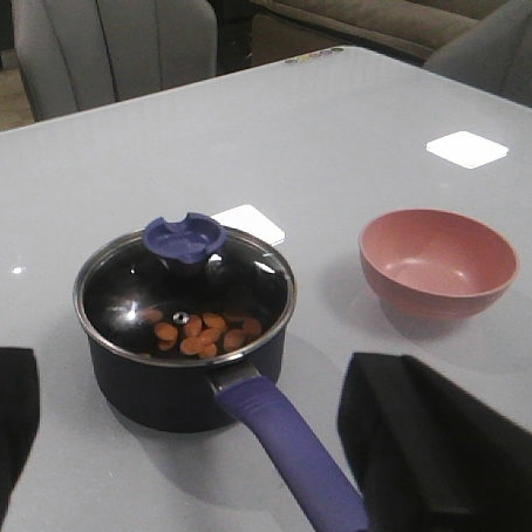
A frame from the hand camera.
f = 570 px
[request] How about the bowl at (432, 263), does it exceed 7 centimetres across?
[reply] Yes.
[request] How far does the camera sit from the bowl at (432, 263)? Round it.
[reply] 57 centimetres.
